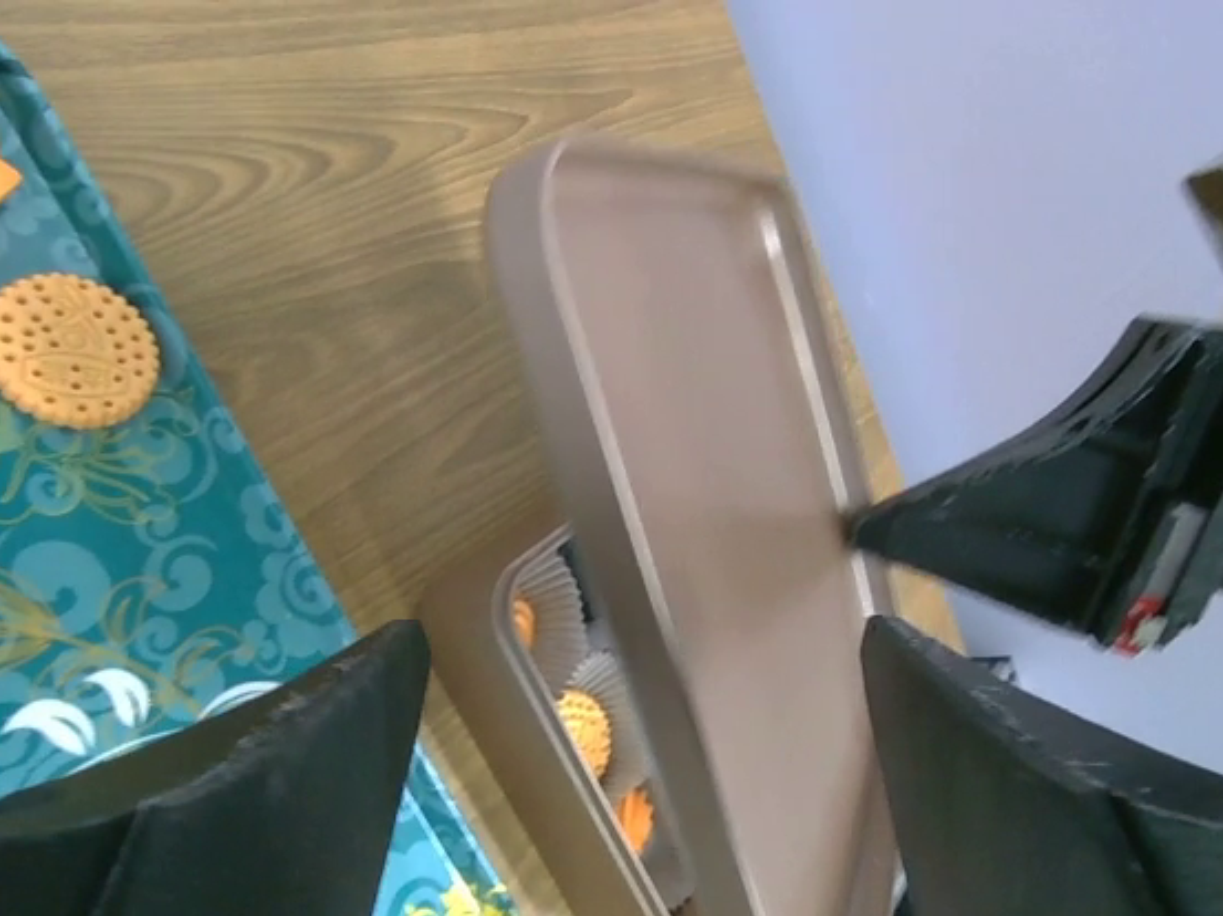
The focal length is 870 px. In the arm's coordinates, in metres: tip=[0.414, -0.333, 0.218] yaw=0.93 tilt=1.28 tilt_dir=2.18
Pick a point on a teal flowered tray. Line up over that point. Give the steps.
Teal flowered tray: at (129, 585)
Where the gripper would land: (640, 640)
Offset right in the picture: about -0.030 m
Offset up in the picture: about 0.036 m
Picture right, in the arm's axes = (cos(yaw), sin(yaw)) = (cos(0.93), sin(0.93)) = (0.598, 0.802)
Picture up, in the arm's axes = (-sin(yaw), cos(yaw)) = (-0.802, 0.598)
Move = offset right * picture right + offset up * picture up = -0.030 * (0.598, 0.802) + 0.036 * (-0.802, 0.598) = (-0.047, -0.003) m
New position = tip + move = (0.414, -0.333) + (-0.047, -0.003) = (0.367, -0.336) m
Distance to move = sqrt((-0.047)^2 + (-0.003)^2) = 0.047 m
Lined up before the move (within 0.02 m)? 0.047 >= 0.02, so no
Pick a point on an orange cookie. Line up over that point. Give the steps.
Orange cookie: at (65, 348)
Where the gripper would land: (640, 640)
Offset right in the picture: about -0.059 m
Offset up in the picture: about 0.103 m
Picture right, in the arm's axes = (cos(yaw), sin(yaw)) = (cos(0.93), sin(0.93)) = (0.598, 0.802)
Picture up, in the arm's axes = (-sin(yaw), cos(yaw)) = (-0.802, 0.598)
Move = offset right * picture right + offset up * picture up = -0.059 * (0.598, 0.802) + 0.103 * (-0.802, 0.598) = (-0.118, 0.014) m
New position = tip + move = (0.414, -0.333) + (-0.118, 0.014) = (0.296, -0.319) m
Distance to move = sqrt((-0.118)^2 + 0.014^2) = 0.119 m
Lined up before the move (within 0.02 m)? 0.119 >= 0.02, so no
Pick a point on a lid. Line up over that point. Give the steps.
Lid: at (655, 286)
Where the gripper would land: (640, 640)
Offset right in the picture: about 0.020 m
Offset up in the picture: about 0.084 m
Picture right, in the arm's axes = (cos(yaw), sin(yaw)) = (cos(0.93), sin(0.93)) = (0.598, 0.802)
Picture up, in the arm's axes = (-sin(yaw), cos(yaw)) = (-0.802, 0.598)
Move = offset right * picture right + offset up * picture up = 0.020 * (0.598, 0.802) + 0.084 * (-0.802, 0.598) = (-0.055, 0.066) m
New position = tip + move = (0.414, -0.333) + (-0.055, 0.066) = (0.359, -0.267) m
Distance to move = sqrt((-0.055)^2 + 0.066^2) = 0.086 m
Lined up before the move (within 0.02 m)? 0.086 >= 0.02, so no
